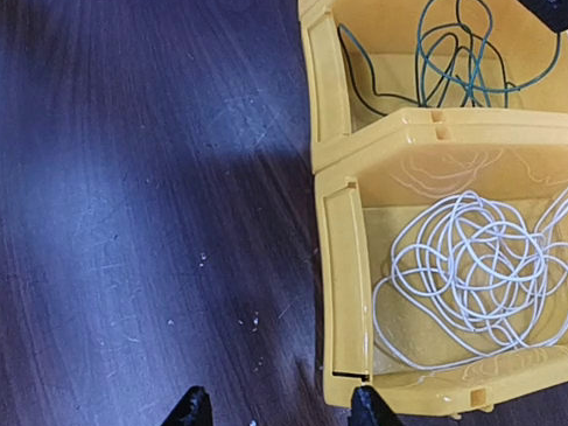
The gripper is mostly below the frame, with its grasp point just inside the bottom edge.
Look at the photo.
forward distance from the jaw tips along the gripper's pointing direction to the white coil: 10.5cm.
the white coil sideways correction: Right 11.0cm.
